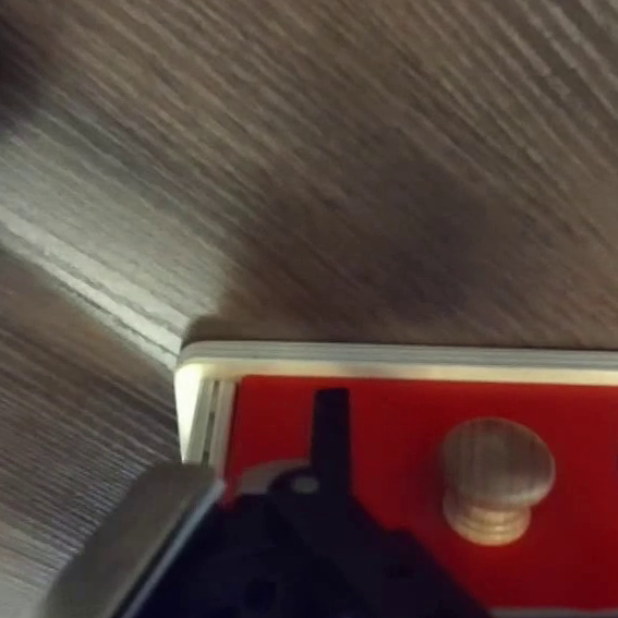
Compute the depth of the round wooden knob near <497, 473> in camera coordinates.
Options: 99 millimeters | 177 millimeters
177 millimeters
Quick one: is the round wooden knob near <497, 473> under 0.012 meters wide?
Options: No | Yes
No
